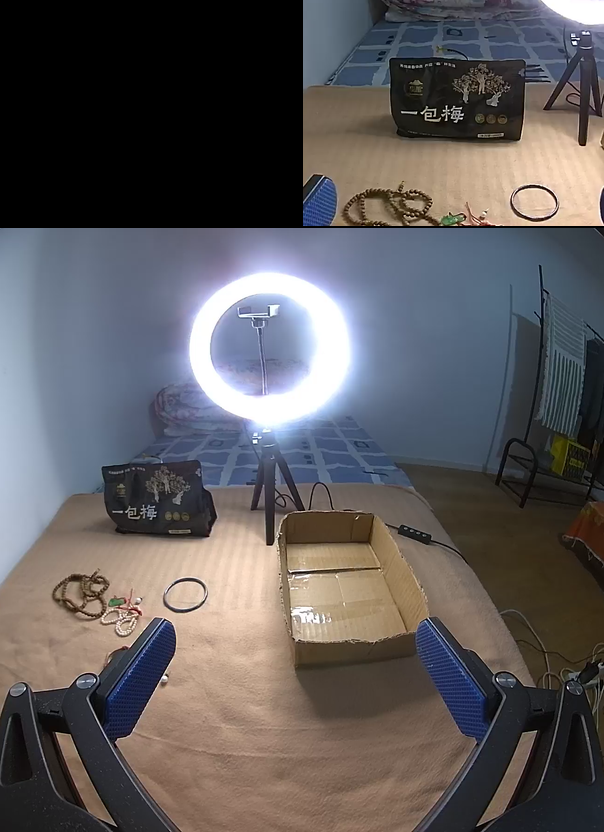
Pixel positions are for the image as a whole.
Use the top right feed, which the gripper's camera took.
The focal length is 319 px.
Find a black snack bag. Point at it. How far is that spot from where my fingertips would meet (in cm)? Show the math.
Where the fingertips would meet: pixel (464, 173), depth ≈ 13.1 cm
Black snack bag: pixel (457, 99), depth ≈ 55.9 cm
Ahead = object depth - fingertip depth = 55.9 - 13.1 = 42.8 cm
Right of the fingertips ≈ -1.3 cm
Down from the fingertips ≈ -1.8 cm
Straight-line distance = √(ahead² + right² + down²) = √(42.8² + (-1.3)² + (-1.8)²) = 42.9 cm
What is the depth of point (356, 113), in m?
0.645
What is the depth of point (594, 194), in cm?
44.5
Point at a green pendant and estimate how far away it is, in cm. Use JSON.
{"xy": [451, 219], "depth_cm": 41.4}
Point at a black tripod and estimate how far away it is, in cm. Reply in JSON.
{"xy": [583, 94], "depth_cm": 56.5}
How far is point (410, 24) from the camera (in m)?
1.263
